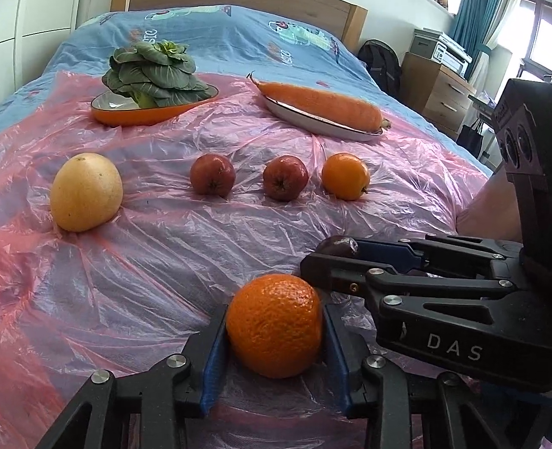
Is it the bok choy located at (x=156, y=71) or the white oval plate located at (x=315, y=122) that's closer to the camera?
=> bok choy
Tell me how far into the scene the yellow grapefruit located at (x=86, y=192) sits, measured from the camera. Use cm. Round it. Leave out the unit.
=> 12
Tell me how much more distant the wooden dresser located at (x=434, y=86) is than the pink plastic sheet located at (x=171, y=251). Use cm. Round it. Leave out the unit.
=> 120
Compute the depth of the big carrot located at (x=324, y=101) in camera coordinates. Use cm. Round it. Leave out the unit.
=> 33
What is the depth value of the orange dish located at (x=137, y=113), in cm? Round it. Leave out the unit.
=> 23
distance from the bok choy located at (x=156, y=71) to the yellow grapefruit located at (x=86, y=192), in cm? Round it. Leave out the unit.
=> 20
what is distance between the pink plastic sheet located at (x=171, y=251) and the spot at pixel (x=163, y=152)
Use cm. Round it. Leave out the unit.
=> 10
